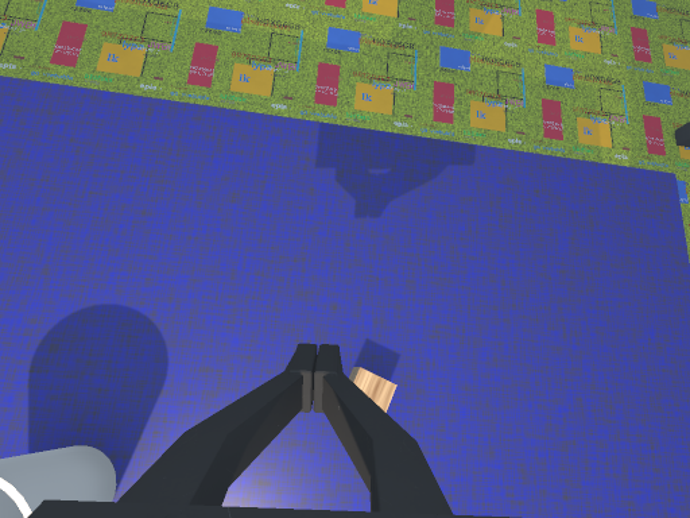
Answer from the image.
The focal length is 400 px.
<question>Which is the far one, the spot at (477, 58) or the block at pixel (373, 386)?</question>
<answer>spot at (477, 58)</answer>
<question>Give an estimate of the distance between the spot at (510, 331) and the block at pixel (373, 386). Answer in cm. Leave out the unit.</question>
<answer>12.4</answer>
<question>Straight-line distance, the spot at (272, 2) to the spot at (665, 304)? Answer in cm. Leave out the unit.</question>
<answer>119.3</answer>
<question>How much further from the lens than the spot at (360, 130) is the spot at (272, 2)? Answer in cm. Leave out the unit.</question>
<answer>78.3</answer>
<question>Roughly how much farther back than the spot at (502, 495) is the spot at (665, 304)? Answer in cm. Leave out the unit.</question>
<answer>5.6</answer>
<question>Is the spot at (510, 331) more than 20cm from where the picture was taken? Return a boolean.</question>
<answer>true</answer>
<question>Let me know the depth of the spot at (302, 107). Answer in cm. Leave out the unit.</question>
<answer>104.9</answer>
